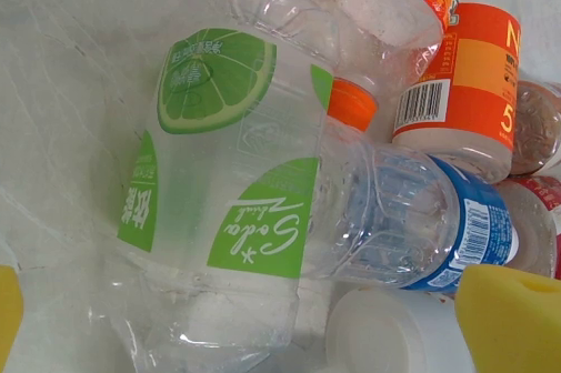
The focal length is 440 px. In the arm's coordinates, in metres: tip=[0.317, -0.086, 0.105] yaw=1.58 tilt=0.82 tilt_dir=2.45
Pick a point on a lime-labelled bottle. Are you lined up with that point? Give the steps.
Lime-labelled bottle: pixel (220, 190)
Spot straight below the gripper: (158, 262)
Gap right in the image: about 0.015 m
Gap up in the image: about 0.021 m
Image right, in the arm's axes = (cos(yaw), sin(yaw)) = (cos(1.58), sin(1.58)) = (-0.009, 1.000)
Image up, in the arm's axes = (-sin(yaw), cos(yaw)) = (-1.000, -0.009)
Move = gap right * image right + gap up * image up = 0.015 * (-0.009, 1.000) + 0.021 * (-1.000, -0.009) = (-0.021, 0.015) m
New position = tip + move = (0.317, -0.086) + (-0.021, 0.015) = (0.296, -0.071) m
Length of the move = sqrt((-0.021)^2 + 0.015^2) = 0.026 m
Lined up (within 0.02 m)? 0.026 >= 0.02, so no
